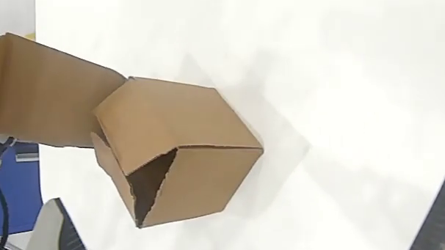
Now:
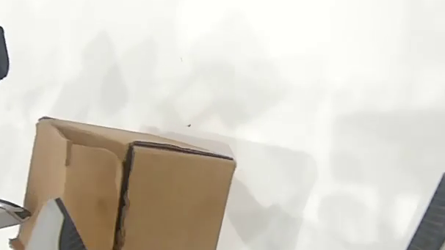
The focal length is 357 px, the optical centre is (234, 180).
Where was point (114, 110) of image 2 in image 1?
hidden
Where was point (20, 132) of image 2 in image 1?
hidden
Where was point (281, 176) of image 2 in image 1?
[295, 149]
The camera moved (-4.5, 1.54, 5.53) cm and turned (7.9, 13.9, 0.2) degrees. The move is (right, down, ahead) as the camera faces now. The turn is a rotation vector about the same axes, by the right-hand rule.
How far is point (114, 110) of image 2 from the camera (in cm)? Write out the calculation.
Match in image 1: hidden, so can't triangulate
Depth ≈ 27.7 cm
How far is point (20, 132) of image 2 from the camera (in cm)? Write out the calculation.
Match in image 1: hidden, so can't triangulate
Depth ≈ 35.5 cm
